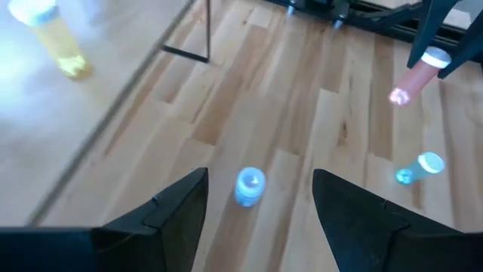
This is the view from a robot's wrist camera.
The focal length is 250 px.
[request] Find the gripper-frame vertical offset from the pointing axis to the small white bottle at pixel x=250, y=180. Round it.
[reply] 8 centimetres down
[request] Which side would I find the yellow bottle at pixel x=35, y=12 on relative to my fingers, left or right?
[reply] left
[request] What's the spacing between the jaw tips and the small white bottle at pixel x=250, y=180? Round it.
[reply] 17 centimetres
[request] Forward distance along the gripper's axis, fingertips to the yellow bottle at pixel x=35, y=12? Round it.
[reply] 9 centimetres
